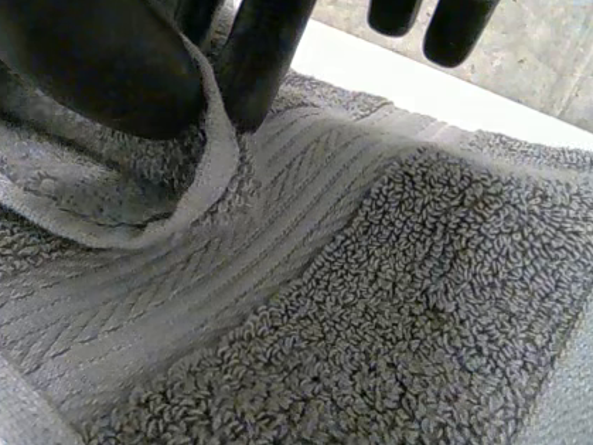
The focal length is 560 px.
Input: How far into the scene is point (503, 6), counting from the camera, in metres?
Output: Around 0.555 m.
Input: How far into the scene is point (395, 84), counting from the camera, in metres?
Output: Around 0.527 m.
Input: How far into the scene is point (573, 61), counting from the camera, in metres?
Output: Around 0.530 m.
